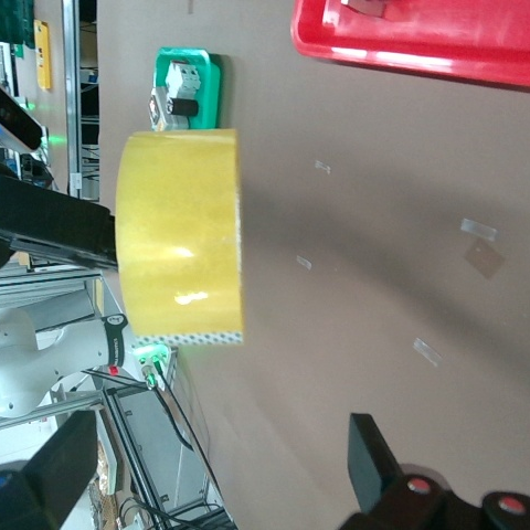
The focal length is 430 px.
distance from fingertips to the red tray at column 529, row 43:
0.340 metres
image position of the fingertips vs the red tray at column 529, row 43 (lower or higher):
lower
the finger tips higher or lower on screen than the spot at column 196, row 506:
higher
